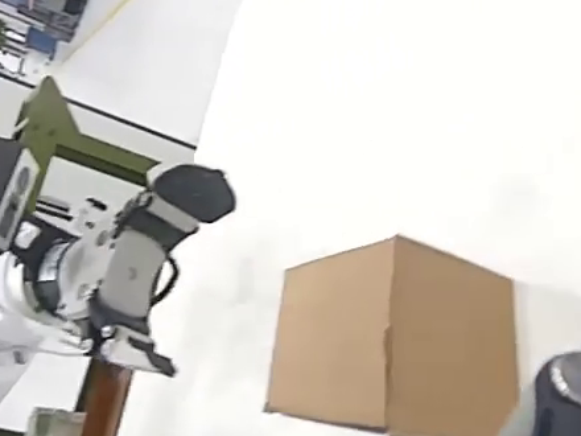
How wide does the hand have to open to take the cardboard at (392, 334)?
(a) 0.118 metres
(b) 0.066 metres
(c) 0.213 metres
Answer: a
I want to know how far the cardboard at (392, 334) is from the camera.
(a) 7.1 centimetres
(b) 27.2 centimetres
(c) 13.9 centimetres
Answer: b
